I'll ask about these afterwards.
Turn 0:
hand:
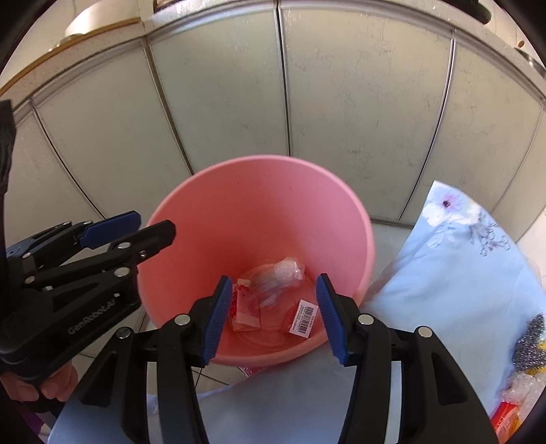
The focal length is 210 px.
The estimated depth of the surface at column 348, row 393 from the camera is 10.2cm.
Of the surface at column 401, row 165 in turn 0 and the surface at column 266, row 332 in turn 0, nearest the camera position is the surface at column 266, row 332 in turn 0.
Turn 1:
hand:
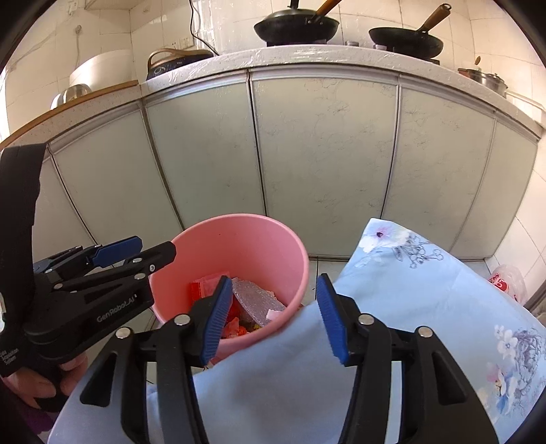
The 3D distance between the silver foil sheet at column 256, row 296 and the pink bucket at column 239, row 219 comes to 15.1cm.
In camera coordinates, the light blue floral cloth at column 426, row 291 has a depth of 20.8cm.
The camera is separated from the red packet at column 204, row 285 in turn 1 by 34.2cm.
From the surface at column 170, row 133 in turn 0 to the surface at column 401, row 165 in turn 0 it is 71.6cm.
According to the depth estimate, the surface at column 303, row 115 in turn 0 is 47.8cm from the camera.
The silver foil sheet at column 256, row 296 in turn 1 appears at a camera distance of 38.2cm.
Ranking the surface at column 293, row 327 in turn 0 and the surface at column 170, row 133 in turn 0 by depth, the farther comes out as the surface at column 170, row 133 in turn 0.
